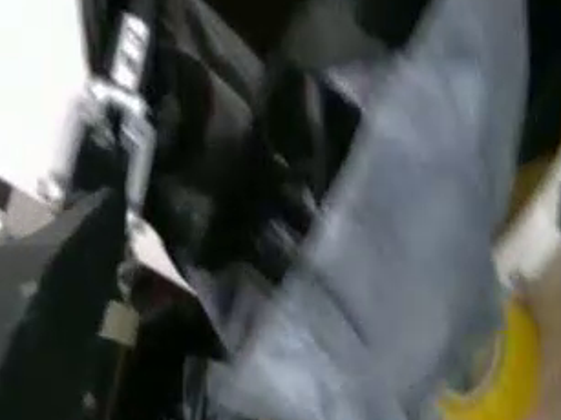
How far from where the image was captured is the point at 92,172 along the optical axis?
0.258 m

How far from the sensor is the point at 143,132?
10.82 inches

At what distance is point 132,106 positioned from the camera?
274mm

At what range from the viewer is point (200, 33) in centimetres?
30.5

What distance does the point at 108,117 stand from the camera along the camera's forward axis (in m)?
0.271

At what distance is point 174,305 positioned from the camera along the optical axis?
1.020 metres
